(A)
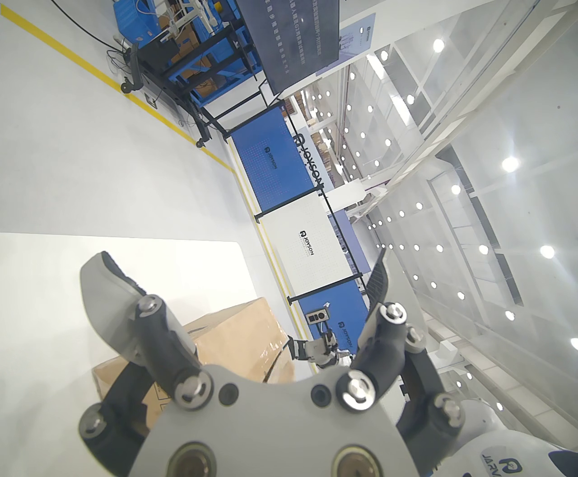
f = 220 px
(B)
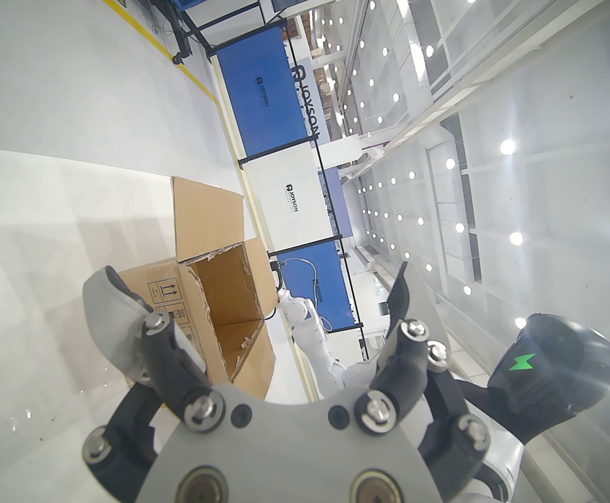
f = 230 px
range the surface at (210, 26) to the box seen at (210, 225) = 129.0 inches
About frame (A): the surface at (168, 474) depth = 1.7 inches
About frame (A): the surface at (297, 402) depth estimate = 2.1 inches
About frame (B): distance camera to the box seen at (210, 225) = 16.0 inches
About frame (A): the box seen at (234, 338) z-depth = 13.5 inches
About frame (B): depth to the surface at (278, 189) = 124.0 inches
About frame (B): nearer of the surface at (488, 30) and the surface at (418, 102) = the surface at (488, 30)
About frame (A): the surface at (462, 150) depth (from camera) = 164.2 inches
